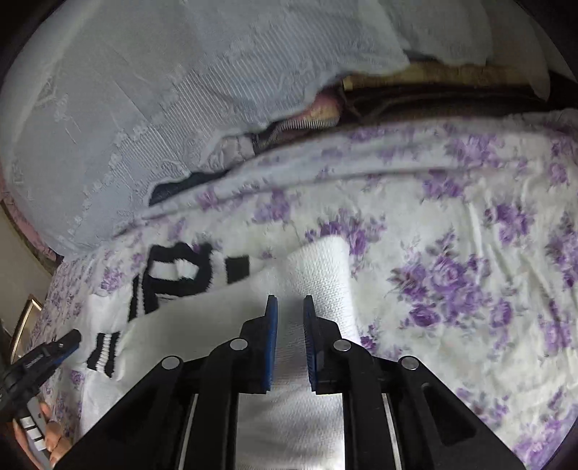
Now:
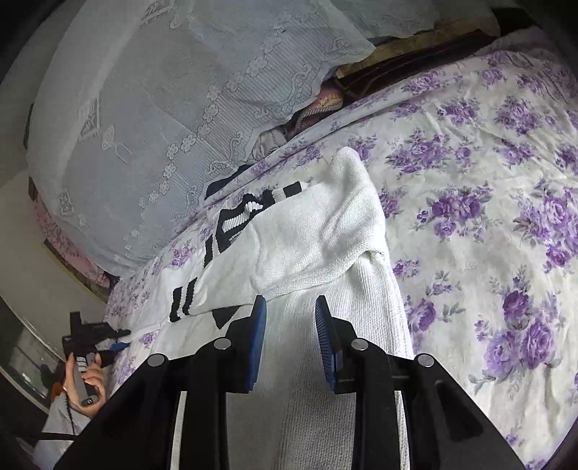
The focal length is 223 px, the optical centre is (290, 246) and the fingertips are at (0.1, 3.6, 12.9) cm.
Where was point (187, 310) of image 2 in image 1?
[110, 374]
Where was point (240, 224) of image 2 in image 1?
[169, 282]
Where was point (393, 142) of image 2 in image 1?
[409, 246]
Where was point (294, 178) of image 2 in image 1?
[246, 241]
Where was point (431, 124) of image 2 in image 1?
[472, 230]
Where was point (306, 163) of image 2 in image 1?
[267, 223]
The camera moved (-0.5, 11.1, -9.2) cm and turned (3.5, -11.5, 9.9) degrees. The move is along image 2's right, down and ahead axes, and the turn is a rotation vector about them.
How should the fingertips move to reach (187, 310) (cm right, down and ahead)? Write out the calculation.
In image 1: (110, 374)
Lens distortion: too large to triangulate
Estimated depth ≈ 28.8 cm
Right of the camera ≈ -14.9 cm
Down from the camera ≈ 9.3 cm
From the fingertips = (right, down, depth) - fingertips = (-14.9, 9.3, 28.8) - (0.1, 3.6, 12.9) = (-15.0, 5.7, 15.9) cm
Between the fingers? no
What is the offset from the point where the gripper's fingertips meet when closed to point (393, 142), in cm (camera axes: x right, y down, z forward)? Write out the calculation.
In image 1: (409, 246)
Lens distortion: too large to triangulate
Estimated depth ≈ 22.0 cm
Right of the camera ≈ 11.9 cm
Down from the camera ≈ -12.0 cm
From the fingertips = (right, down, depth) - fingertips = (11.9, -12.0, 22.0) - (0.1, 3.6, 12.9) = (11.8, -15.6, 9.1) cm
Between the fingers? no
